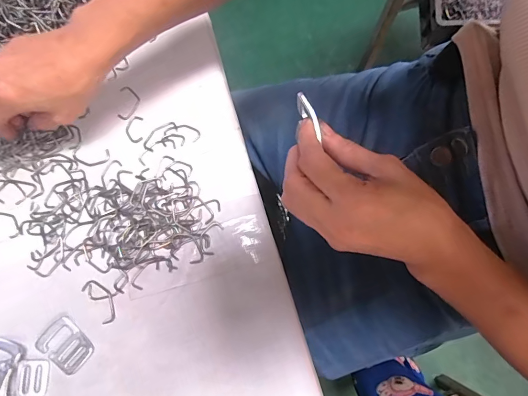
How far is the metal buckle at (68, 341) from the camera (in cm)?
31.6
